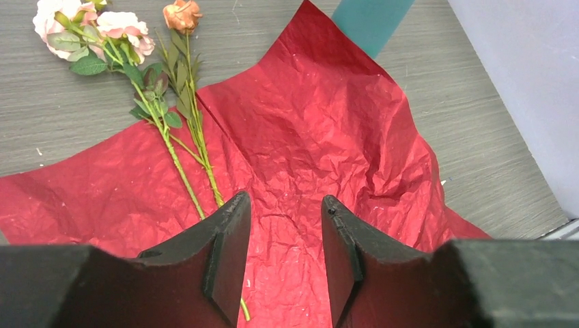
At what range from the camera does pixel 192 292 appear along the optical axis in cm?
6.1

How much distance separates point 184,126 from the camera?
0.412 meters

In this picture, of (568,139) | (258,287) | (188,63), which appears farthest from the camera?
(568,139)

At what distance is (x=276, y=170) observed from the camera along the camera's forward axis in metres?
0.430

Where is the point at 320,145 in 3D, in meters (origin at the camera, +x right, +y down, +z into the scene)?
(0.049, -0.031, 0.463)

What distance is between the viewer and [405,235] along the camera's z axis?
433mm

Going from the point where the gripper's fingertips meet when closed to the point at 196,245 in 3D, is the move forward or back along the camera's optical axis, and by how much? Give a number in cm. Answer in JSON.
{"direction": "back", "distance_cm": 6.8}

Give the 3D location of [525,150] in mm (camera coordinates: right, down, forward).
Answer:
(509, -33, 628)

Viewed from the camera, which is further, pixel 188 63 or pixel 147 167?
pixel 188 63

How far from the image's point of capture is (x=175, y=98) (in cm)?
42.5

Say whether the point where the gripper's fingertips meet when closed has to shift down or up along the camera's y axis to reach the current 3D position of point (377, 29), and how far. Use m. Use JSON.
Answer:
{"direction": "up", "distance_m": 0.197}

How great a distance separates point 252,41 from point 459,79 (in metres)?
0.456

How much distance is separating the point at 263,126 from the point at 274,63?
109mm

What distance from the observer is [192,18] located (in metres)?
0.427

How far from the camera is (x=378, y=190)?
0.453 metres

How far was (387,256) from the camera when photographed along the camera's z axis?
69mm

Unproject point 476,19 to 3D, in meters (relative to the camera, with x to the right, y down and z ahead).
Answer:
(0.444, -0.346, 0.690)

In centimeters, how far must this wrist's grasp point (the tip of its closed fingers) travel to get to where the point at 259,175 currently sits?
27.3

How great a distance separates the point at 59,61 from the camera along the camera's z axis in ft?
1.280

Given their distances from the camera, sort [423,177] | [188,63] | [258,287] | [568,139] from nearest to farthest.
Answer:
1. [258,287]
2. [188,63]
3. [423,177]
4. [568,139]

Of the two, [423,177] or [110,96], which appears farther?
[423,177]

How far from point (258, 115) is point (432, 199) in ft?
1.002

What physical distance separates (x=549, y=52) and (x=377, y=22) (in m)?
0.459

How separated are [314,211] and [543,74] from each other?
57.3cm

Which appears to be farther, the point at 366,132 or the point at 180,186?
the point at 366,132

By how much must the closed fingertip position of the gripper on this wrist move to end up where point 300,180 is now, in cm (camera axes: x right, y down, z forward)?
(1.9, 0.4, 28.7)

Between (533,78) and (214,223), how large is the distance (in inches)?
30.42
